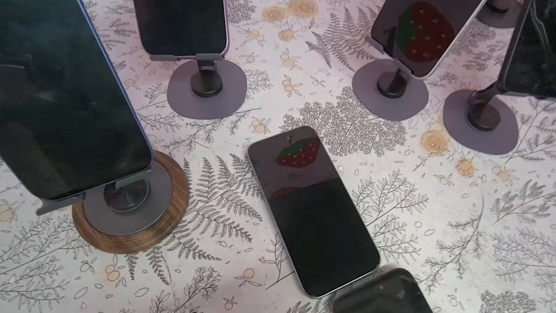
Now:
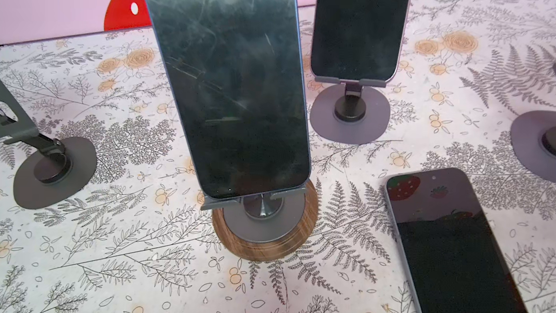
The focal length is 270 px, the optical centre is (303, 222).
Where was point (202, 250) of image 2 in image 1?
[70, 257]
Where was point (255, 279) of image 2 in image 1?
[134, 270]
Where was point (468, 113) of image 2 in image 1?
[315, 74]
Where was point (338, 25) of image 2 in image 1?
[158, 0]
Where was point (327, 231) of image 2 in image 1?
[201, 207]
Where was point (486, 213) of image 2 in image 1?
[335, 160]
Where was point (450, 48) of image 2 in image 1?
[294, 13]
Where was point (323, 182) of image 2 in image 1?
[191, 161]
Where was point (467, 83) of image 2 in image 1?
[312, 46]
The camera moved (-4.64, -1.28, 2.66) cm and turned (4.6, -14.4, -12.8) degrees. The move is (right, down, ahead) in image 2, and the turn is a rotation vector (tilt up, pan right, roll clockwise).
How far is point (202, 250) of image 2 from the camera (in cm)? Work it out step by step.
In image 1: (70, 257)
Lens distortion: small
With the camera's turn undone = (70, 257) rotated by (-4.6, 14.4, 12.8) degrees = (164, 234)
Parallax in x = 164 - 202 = -38 px
Pixels from centre = 164 - 303 = -139 px
Depth = (focal length · move right - pixels from centre · move ahead) / parallax = (270 · (-4.64) - (-139) · 2.66) / (-38) = (-1252.8 - (-369.74)) / (-38) = -883.06 / (-38) = 23.2 cm
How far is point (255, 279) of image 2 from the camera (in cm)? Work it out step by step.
In image 1: (134, 270)
Lens distortion: small
With the camera's turn undone = (134, 270) rotated by (-4.6, 14.4, 12.8) degrees = (208, 258)
Parallax in x = 208 - 255 = -47 px
Pixels from centre = 208 - 303 = -95 px
Depth = (focal length · move right - pixels from centre · move ahead) / parallax = (270 · (-4.64) - (-95) · 2.66) / (-47) = (-1252.8 - (-252.7)) / (-47) = -1000.1 / (-47) = 21.3 cm
